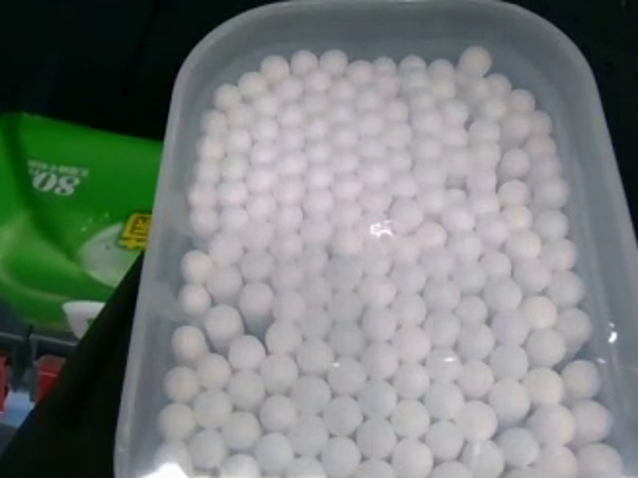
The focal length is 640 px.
[request] What is the range offset of the spot at (92,38) behind the spot at (53,320)?
A: 22.0 cm B: 15.1 cm C: 10.4 cm
[reply] B
[request] How far away from the viewer does the spot at (631,149) sit?
A: 50.3 cm B: 26.5 cm C: 95.5 cm
[reply] A
[request] I'd like to know how much farther the spot at (116,118) is than the spot at (8,400) from where the camera is.
A: 13.1 cm B: 7.5 cm
[reply] B
[request] is the camera less than 33 cm away from the spot at (135,147)
A: Yes B: No
[reply] A
